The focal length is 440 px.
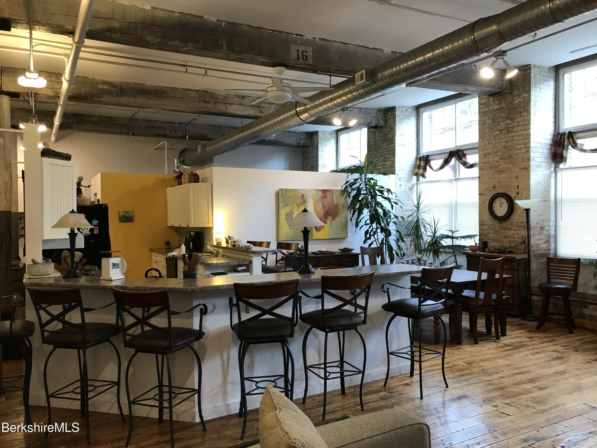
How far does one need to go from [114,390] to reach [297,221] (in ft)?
6.97

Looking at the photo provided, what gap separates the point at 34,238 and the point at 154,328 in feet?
6.85

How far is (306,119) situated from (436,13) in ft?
7.94

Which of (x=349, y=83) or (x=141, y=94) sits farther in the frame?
(x=141, y=94)

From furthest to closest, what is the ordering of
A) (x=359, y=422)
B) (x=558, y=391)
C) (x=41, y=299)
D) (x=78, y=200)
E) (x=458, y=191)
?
(x=458, y=191) → (x=78, y=200) → (x=558, y=391) → (x=41, y=299) → (x=359, y=422)

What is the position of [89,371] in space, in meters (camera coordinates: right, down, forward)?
(-1.80, 1.27, 3.76)

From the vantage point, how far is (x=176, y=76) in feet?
23.2

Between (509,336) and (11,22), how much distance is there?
6720 millimetres

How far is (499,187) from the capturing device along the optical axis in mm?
7414

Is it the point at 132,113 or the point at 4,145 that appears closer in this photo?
the point at 4,145

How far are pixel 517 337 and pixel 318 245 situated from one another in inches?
159

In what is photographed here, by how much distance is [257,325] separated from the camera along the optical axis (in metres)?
3.35

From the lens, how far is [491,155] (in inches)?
296

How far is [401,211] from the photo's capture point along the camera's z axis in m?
9.75

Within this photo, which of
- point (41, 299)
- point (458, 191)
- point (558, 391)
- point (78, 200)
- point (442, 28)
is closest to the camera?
point (41, 299)

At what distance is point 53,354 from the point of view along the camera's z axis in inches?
151

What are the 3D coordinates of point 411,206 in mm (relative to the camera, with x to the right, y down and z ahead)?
(2529, -387, 9852)

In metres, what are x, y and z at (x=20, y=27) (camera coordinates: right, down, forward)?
(-2.66, -1.88, 4.19)

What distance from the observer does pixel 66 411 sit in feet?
12.2

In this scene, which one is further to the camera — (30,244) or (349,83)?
(349,83)

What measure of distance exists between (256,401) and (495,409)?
1998 mm

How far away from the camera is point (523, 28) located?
3.65m

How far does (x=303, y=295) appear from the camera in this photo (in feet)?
13.0
